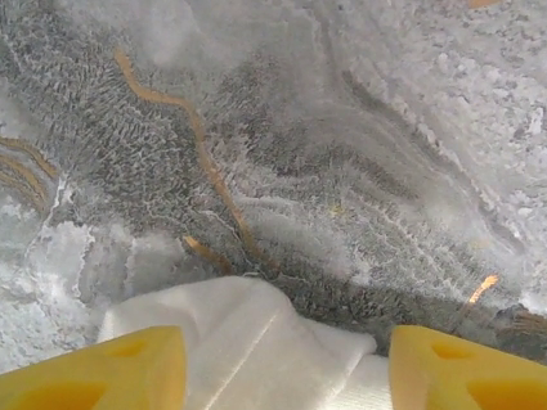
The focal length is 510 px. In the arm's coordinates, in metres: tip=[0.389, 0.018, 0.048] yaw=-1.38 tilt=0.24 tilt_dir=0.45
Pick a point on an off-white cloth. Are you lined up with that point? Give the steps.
Off-white cloth: at (288, 392)
Spot straight below the gripper: (294, 280)
Gap right in the picture ~ -0.001 m
Gap up in the picture ~ -0.025 m
Picture right, in the arm's axes = (cos(yaw), sin(yaw)) = (cos(-1.38), sin(-1.38)) = (0.190, -0.982)
Picture up, in the arm's axes = (-sin(yaw), cos(yaw)) = (0.982, 0.190)
Move = gap right * picture right + gap up * picture up = -0.001 * (0.190, -0.982) + (-0.025) * (0.982, 0.190) = (-0.025, -0.004) m
New position = tip + move = (0.389, 0.018) + (-0.025, -0.004) = (0.364, 0.014) m
Length of the move = sqrt((-0.025)**2 + (-0.004)**2) = 0.025 m
Lined up (within 0.02 m)? 0.025 >= 0.02, so no
